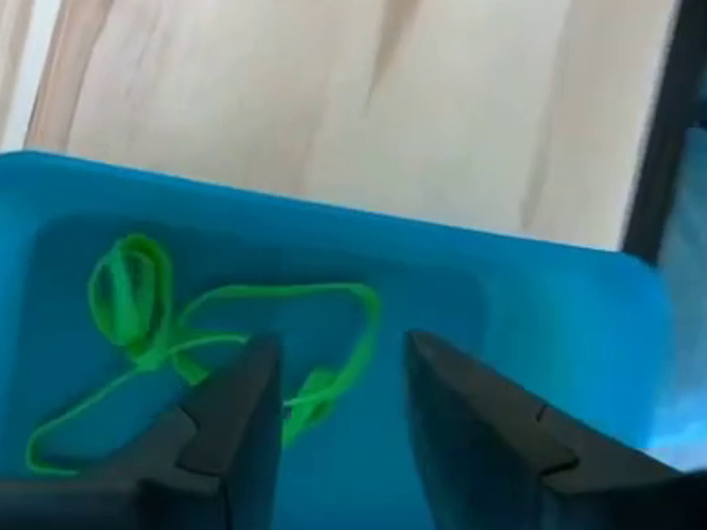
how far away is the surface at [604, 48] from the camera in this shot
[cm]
24.7

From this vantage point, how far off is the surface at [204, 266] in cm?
19.1

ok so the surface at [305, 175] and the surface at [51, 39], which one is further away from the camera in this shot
surface at [305, 175]

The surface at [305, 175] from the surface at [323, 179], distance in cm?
0.7

